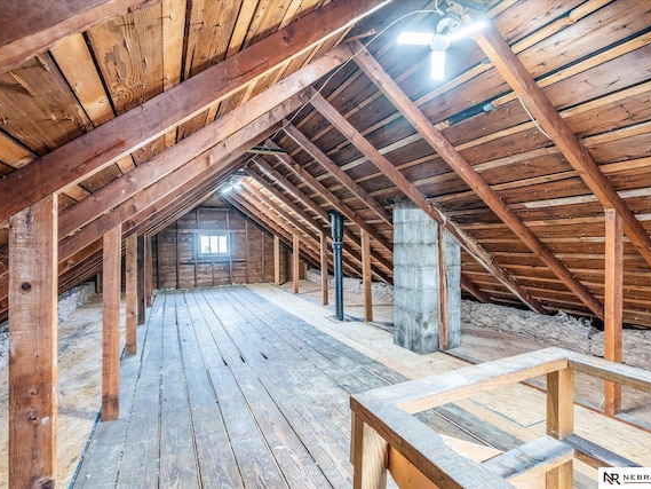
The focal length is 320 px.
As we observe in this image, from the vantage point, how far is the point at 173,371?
3.41m

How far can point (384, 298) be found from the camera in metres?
7.31

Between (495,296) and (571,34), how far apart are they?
3.92 m

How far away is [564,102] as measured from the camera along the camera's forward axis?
2.08 metres

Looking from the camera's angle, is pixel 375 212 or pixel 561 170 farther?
pixel 375 212

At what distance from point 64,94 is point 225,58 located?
63 centimetres

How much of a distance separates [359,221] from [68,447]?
406 cm

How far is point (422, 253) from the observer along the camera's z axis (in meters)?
3.89

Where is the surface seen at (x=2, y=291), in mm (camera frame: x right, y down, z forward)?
(-1821, 265, 1758)

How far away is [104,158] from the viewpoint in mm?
1053

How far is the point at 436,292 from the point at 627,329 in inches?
79.7

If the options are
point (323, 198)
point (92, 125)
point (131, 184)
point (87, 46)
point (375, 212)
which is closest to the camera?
point (87, 46)

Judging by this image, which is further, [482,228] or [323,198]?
[323,198]

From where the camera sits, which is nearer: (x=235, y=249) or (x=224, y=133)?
(x=224, y=133)

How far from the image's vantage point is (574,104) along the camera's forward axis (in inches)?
81.0

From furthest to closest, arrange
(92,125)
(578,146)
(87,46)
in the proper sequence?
(578,146), (92,125), (87,46)

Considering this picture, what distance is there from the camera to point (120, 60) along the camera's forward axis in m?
0.84

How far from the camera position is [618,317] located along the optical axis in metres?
2.57

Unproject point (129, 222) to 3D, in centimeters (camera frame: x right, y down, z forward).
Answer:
(-209, -23, 337)

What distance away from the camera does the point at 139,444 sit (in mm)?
2137

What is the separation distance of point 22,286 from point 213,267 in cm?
951

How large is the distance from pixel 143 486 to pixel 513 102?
3294 mm

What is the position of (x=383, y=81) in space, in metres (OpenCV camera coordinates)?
(0.44, -1.23, 2.46)
